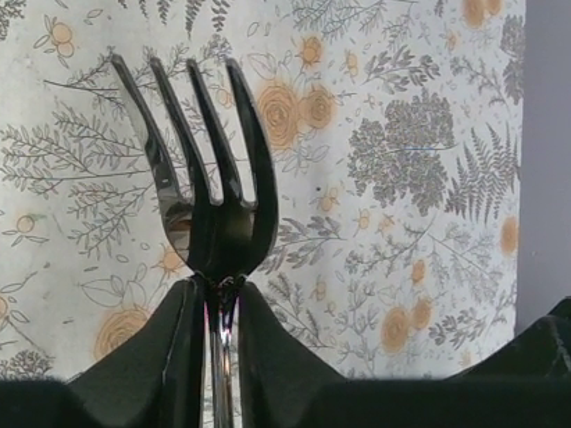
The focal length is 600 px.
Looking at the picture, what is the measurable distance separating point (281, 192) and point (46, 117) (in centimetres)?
16.7

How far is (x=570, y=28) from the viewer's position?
0.679 metres

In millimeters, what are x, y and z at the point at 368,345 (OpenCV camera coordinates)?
(65, 104, 482)

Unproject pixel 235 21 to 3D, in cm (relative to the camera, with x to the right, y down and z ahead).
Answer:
(-3.1, -11.6, 35.9)

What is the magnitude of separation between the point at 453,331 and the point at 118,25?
42.5 centimetres

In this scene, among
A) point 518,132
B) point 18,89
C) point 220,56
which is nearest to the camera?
point 18,89

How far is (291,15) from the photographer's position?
0.394m

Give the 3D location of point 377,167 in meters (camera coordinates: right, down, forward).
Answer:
(0.070, -0.036, 0.474)

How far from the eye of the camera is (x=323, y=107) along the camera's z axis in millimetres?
424

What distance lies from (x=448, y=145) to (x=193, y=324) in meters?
0.473

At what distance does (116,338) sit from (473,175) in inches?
15.58

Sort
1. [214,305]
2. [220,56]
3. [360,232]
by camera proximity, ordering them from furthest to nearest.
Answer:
[360,232] > [220,56] > [214,305]

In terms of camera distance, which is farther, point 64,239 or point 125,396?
point 64,239

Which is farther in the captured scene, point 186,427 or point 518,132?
point 518,132

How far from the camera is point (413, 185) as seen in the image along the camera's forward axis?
0.513m

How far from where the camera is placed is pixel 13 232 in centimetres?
26.8

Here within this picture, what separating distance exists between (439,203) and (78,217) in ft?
1.143

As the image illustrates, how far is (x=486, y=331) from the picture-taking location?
24.89 inches

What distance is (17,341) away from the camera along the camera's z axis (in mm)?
273

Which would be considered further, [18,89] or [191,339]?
[18,89]

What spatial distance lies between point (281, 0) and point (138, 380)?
1.131 ft

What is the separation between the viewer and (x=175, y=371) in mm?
86

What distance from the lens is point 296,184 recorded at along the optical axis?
1.338ft
